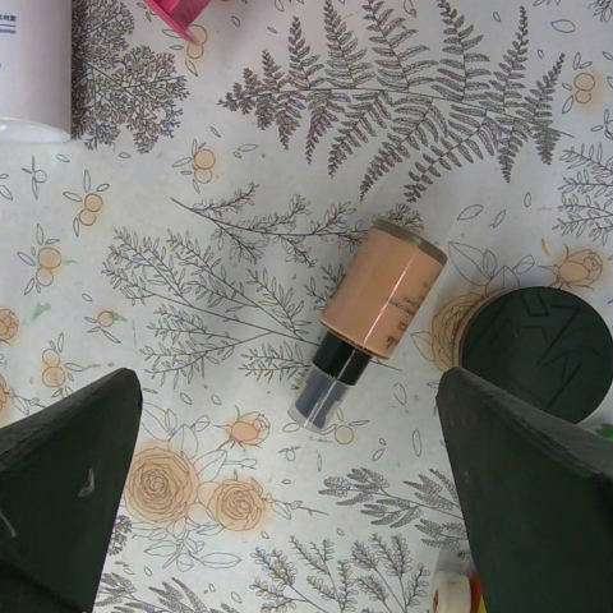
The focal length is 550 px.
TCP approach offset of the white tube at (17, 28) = 6 inches.
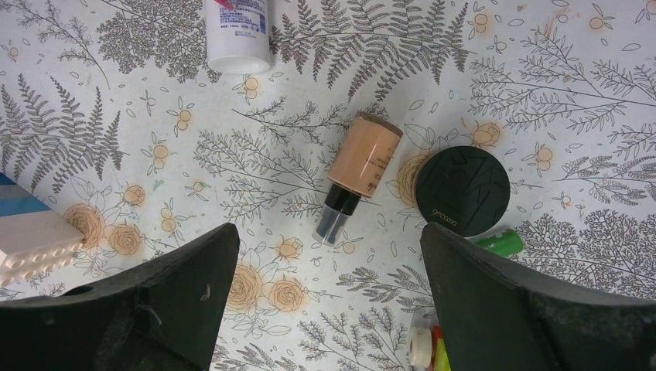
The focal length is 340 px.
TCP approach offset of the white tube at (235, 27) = 6 inches.
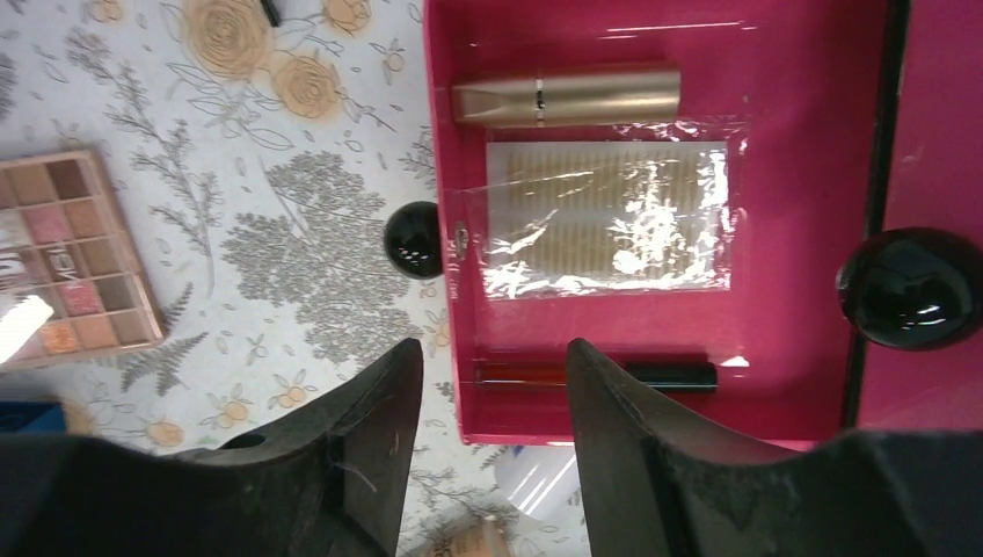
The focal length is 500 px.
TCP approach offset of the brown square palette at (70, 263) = 3 inches.
